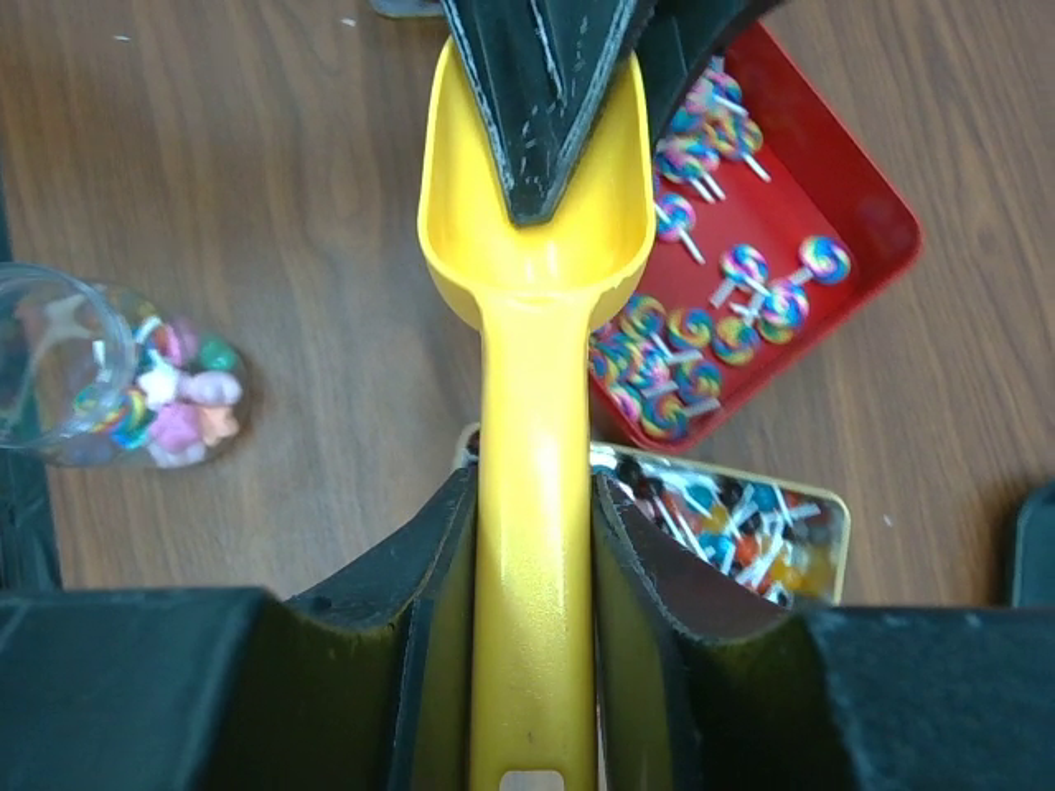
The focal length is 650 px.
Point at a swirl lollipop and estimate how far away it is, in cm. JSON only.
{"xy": [826, 259], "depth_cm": 36.6}
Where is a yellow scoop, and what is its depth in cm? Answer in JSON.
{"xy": [478, 259], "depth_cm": 18.4}
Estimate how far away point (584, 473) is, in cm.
12.9
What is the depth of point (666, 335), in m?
0.356
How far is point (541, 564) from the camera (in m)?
0.118
